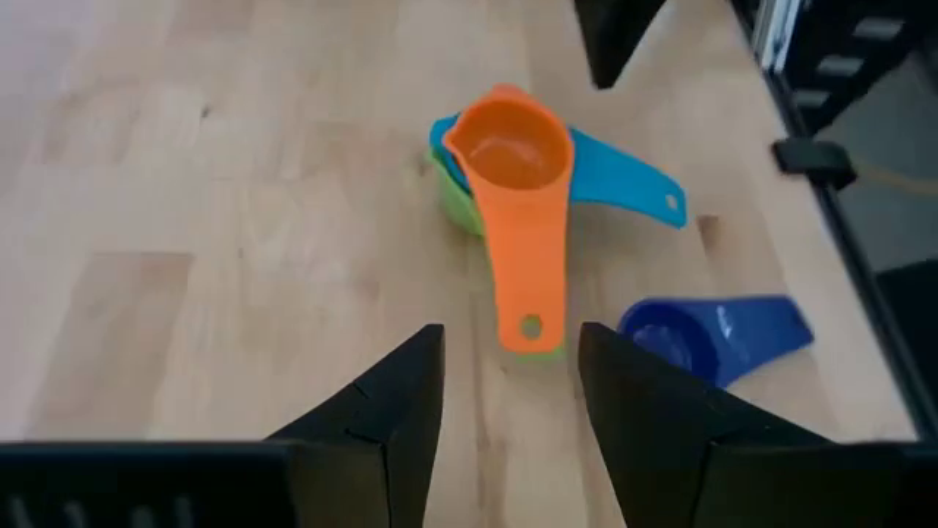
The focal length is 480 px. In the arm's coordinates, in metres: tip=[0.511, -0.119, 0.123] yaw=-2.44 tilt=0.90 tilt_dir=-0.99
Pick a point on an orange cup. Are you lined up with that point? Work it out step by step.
Orange cup: pixel (509, 144)
Spot straight below the gripper: (457, 447)
Error right in the image: about 0.020 m
Error up in the image: about 0.145 m
Image right, in the arm's axes = (cos(yaw), sin(yaw)) = (cos(-2.44), sin(-2.44)) = (-0.764, -0.645)
Image up, in the arm's axes = (-sin(yaw), cos(yaw)) = (0.645, -0.764)
Move = error right * image right + error up * image up = 0.020 * (-0.764, -0.645) + 0.145 * (0.645, -0.764) = (0.078, -0.124) m
New position = tip + move = (0.511, -0.119) + (0.078, -0.124) = (0.589, -0.243) m
Distance to move = sqrt(0.078^2 + (-0.124)^2) = 0.146 m
Lined up (within 0.02 m)? 0.146 >= 0.02, so no
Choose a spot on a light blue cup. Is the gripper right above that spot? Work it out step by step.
Light blue cup: pixel (617, 182)
Spot straight below the gripper: (457, 447)
Error right in the image: about 0.074 m
Error up in the image: about 0.120 m
Image right, in the arm's axes = (cos(yaw), sin(yaw)) = (cos(-2.44), sin(-2.44)) = (-0.764, -0.645)
Image up, in the arm's axes = (-sin(yaw), cos(yaw)) = (0.645, -0.764)
Move = error right * image right + error up * image up = 0.074 * (-0.764, -0.645) + 0.120 * (0.645, -0.764) = (0.021, -0.139) m
New position = tip + move = (0.511, -0.119) + (0.021, -0.139) = (0.532, -0.258) m
Distance to move = sqrt(0.021^2 + (-0.139)^2) = 0.141 m
Lined up (within 0.02 m)? 0.141 >= 0.02, so no
